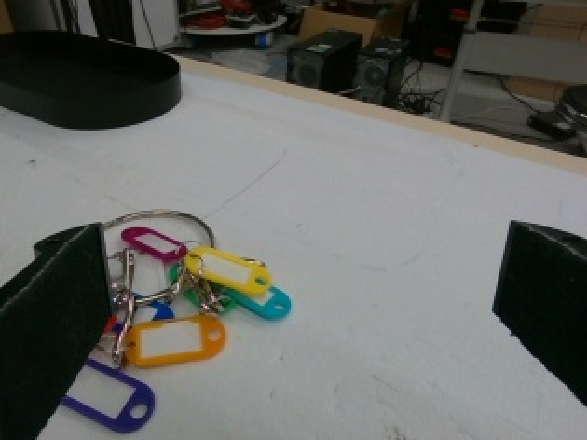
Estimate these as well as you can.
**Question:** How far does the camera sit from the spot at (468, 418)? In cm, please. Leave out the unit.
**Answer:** 17.9

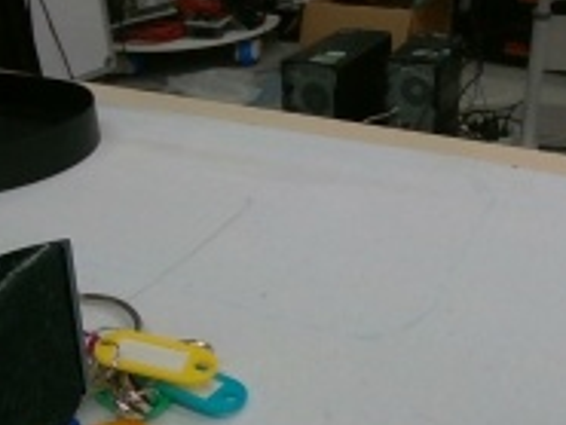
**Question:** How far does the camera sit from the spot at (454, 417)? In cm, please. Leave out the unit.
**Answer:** 24.0

